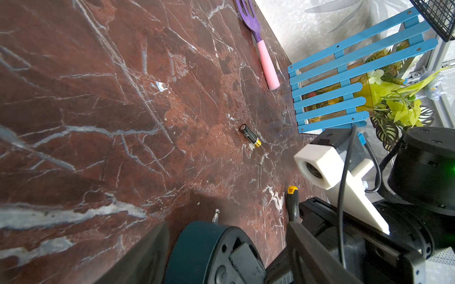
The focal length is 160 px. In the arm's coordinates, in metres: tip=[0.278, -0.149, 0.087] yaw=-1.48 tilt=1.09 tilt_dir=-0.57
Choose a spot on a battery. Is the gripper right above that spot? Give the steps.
Battery: at (245, 130)
Where the gripper would land: (161, 219)
Offset right in the image ≈ 0.122 m
Offset up in the image ≈ 0.112 m
Image right, in the arm's axes = (cos(yaw), sin(yaw)) = (cos(-1.48), sin(-1.48)) = (0.091, -0.996)
Image up, in the arm's axes = (-sin(yaw), cos(yaw)) = (0.996, 0.091)
Move = offset right × image right + offset up × image up = 0.122 × (0.091, -0.996) + 0.112 × (0.996, 0.091) = (0.123, -0.111) m
New position = tip + move = (0.278, -0.149) + (0.123, -0.111) = (0.401, -0.260) m
Distance to move = √(0.123² + (-0.111)²) = 0.166 m
Lined up (within 0.02 m)? 0.166 ≥ 0.02, so no
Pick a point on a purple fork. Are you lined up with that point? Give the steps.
Purple fork: at (250, 20)
Where the gripper would land: (161, 219)
Offset right in the image ≈ 0.149 m
Offset up in the image ≈ 0.359 m
Image right, in the arm's axes = (cos(yaw), sin(yaw)) = (cos(-1.48), sin(-1.48)) = (0.091, -0.996)
Image up, in the arm's axes = (-sin(yaw), cos(yaw)) = (0.996, 0.091)
Move = offset right × image right + offset up × image up = 0.149 × (0.091, -0.996) + 0.359 × (0.996, 0.091) = (0.371, -0.116) m
New position = tip + move = (0.278, -0.149) + (0.371, -0.116) = (0.649, -0.265) m
Distance to move = √(0.371² + (-0.116)²) = 0.389 m
Lined up (within 0.02 m)? 0.389 ≥ 0.02, so no
